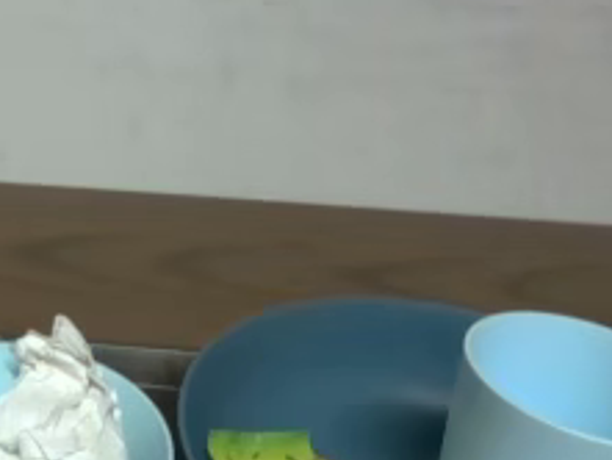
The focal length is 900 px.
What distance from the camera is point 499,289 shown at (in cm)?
56.6

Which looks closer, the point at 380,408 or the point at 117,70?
the point at 380,408

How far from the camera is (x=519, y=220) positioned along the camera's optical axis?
675 mm

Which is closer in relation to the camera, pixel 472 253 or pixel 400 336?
pixel 400 336

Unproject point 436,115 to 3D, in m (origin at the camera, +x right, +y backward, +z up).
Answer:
(0.080, -0.637, 0.073)

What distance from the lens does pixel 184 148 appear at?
24.16 inches

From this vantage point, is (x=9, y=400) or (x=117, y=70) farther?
(x=117, y=70)

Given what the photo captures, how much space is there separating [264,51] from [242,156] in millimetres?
71

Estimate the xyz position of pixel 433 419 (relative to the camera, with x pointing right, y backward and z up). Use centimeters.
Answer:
(5.3, -40.4, -8.2)

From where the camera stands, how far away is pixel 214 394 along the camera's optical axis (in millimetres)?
347

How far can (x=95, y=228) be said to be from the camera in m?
0.548

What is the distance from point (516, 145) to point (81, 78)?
0.959 ft

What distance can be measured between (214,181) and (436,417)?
0.911 feet

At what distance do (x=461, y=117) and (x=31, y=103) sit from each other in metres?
0.282

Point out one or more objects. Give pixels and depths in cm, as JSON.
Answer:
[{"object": "big bowl", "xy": [350, 378], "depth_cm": 40.1}]

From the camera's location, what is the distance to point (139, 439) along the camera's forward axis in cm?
31.7

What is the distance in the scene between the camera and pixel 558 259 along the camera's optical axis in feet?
2.028

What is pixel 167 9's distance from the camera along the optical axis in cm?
57.5
